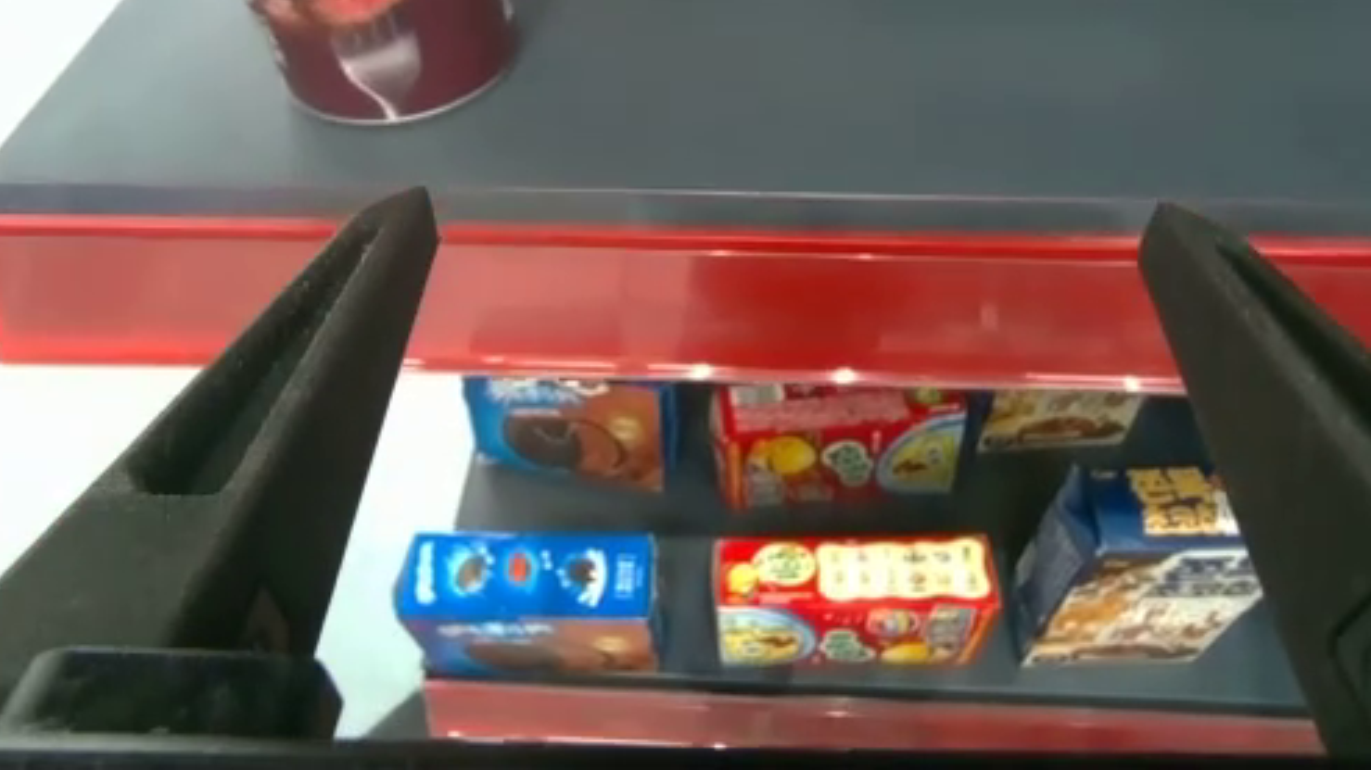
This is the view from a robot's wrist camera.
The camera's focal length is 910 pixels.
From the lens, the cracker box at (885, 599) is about 0.47 m away.
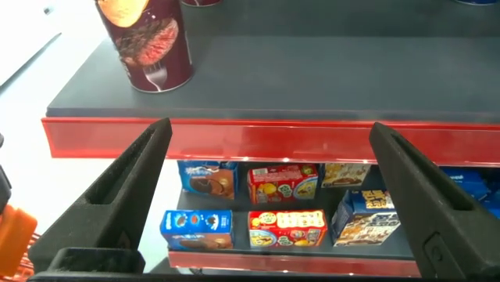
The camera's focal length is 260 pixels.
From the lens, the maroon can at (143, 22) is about 0.19 m away.
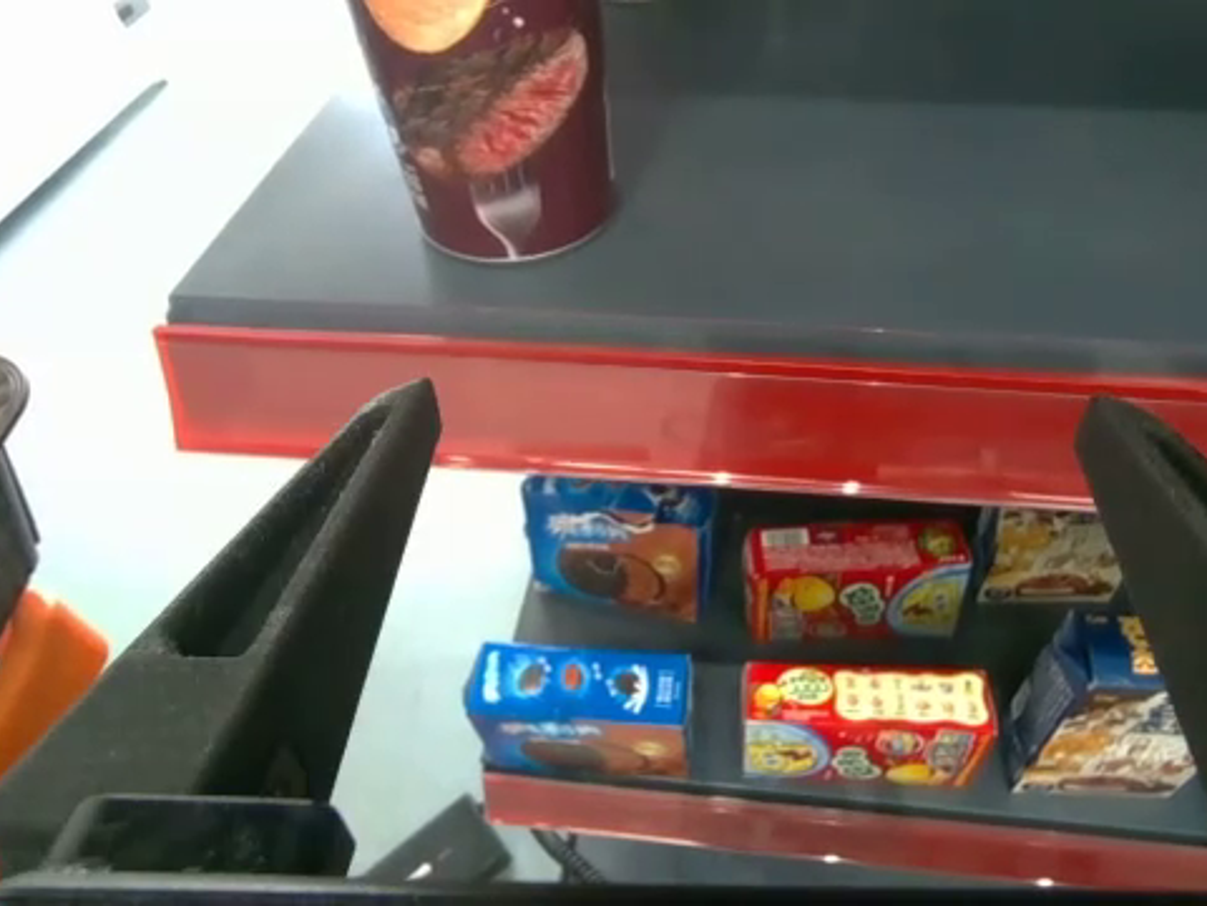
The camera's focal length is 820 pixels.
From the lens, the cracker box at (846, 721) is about 0.48 m away.
